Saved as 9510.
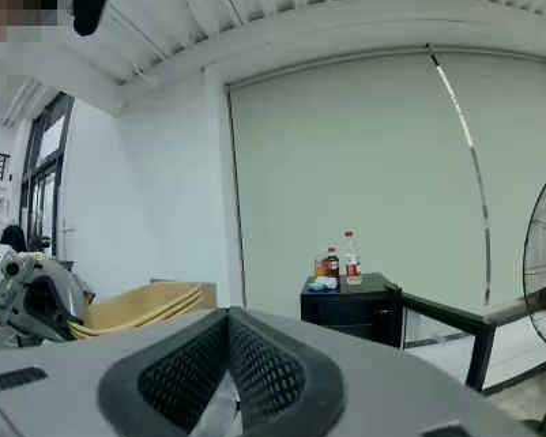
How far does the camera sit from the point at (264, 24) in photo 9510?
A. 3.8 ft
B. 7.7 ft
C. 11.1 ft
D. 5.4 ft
A
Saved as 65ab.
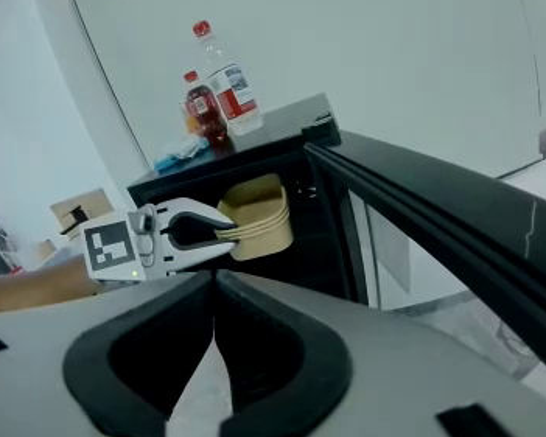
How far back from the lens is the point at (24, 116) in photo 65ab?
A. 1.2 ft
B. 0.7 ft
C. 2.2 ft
C
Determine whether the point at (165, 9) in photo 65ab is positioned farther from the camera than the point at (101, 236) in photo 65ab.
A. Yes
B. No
A
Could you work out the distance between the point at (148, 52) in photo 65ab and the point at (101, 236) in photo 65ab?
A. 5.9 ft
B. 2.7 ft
B
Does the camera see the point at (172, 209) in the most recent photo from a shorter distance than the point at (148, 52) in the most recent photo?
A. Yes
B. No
A
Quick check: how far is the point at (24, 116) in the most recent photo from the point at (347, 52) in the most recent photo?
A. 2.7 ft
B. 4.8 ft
B
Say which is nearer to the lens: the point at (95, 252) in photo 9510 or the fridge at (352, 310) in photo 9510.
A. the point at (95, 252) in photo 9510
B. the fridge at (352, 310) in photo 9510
B
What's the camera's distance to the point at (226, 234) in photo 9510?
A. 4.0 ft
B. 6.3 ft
A
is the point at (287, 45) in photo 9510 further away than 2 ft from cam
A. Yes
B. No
A
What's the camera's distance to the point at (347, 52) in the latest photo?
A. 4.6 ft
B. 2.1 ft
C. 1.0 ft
B
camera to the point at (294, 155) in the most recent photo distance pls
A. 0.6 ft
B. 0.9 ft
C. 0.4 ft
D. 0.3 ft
B
